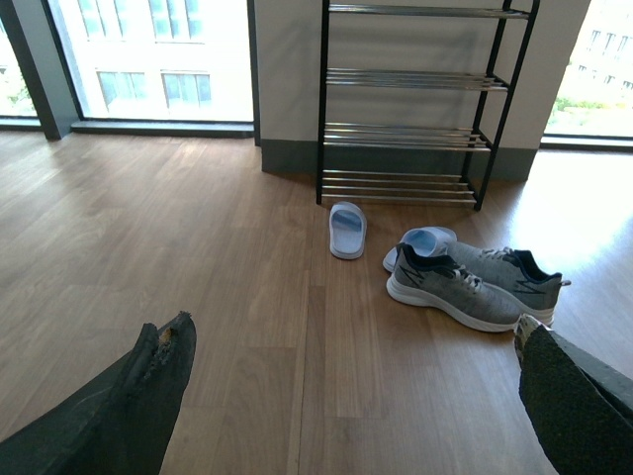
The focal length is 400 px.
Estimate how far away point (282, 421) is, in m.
0.622
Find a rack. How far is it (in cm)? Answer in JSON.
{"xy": [361, 185], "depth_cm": 132.3}
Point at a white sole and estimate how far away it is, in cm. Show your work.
Pixel: (409, 296)
Opposite edges: (386, 285), (506, 331)
Span in the image = √((506 - 386)² + (331 - 285)²) = 129 px
Real span ≈ 24.9 cm
Depth = focal length × real span / span in the image = 400 × 24.9 / 129 = 77.2 cm
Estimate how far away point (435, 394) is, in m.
0.660
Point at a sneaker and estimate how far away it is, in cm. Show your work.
Pixel: (436, 282)
Opposite edges: (446, 312), (463, 267)
Span in the image = √((463 - 446)² + (312 - 267)²) = 48 px
Real span ≈ 9.8 cm
Depth = focal length × real span / span in the image = 400 × 9.8 / 48 = 81.7 cm
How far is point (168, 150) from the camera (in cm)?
159.1
